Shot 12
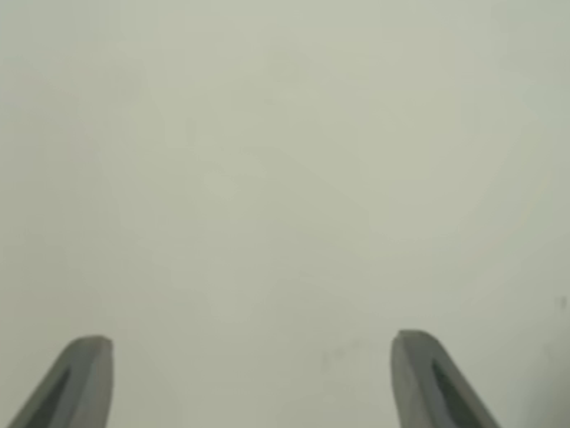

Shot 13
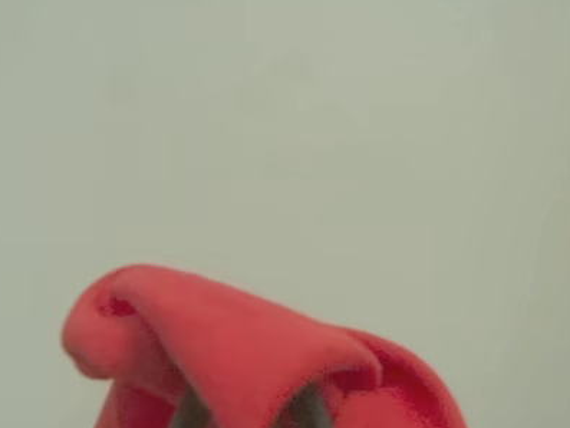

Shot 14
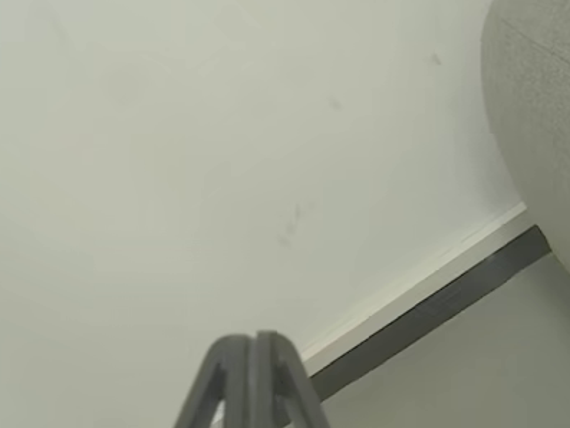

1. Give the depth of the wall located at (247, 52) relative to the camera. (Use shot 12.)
Approx. 55.9 centimeters
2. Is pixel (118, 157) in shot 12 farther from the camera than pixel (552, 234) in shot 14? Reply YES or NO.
YES
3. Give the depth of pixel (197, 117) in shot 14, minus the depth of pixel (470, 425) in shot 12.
53.5 centimeters
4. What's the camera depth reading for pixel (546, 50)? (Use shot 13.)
Approx. 59.5 centimeters
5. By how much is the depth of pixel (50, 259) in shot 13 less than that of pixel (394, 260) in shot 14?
28.9 centimeters
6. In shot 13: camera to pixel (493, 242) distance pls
Approx. 58.4 centimeters
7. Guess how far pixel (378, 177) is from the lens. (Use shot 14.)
Approx. 67.1 centimeters
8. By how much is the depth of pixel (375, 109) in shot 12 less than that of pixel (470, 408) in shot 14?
9.3 centimeters
